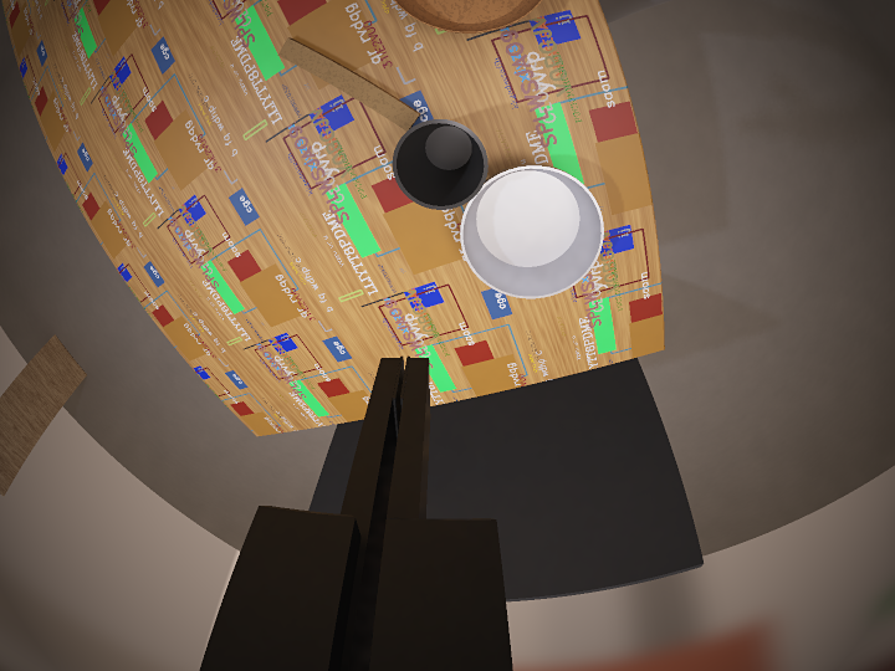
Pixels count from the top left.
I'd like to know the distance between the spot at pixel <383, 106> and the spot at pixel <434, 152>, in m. 0.062
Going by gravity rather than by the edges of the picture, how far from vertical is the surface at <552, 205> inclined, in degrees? 90
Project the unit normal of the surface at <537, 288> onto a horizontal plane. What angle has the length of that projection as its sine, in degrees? 82
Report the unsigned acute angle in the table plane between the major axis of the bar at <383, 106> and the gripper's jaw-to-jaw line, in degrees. 36
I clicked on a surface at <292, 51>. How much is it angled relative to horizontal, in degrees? 0
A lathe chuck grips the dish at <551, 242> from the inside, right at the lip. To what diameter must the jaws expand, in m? 0.120
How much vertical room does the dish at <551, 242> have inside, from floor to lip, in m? 0.039
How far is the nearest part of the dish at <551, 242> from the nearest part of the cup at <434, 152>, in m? 0.009
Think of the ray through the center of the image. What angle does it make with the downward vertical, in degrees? 39
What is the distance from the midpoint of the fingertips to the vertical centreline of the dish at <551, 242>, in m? 0.082
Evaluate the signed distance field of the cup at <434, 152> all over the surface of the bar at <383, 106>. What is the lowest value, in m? 0.013
